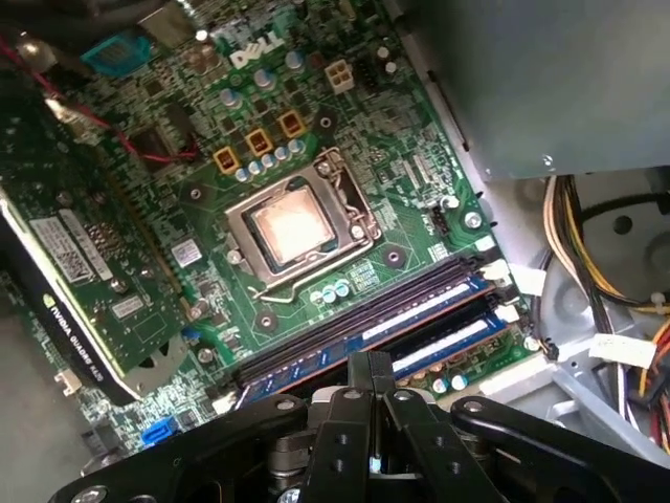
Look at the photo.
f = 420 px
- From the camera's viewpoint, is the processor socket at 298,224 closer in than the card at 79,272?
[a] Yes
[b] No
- b
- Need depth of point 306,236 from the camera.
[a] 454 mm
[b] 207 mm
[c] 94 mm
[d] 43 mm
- b
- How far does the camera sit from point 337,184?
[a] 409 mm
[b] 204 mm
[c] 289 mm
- b
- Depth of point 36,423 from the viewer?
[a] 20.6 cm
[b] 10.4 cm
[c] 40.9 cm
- a
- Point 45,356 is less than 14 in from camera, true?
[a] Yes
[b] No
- a
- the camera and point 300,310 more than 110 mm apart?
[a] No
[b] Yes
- b
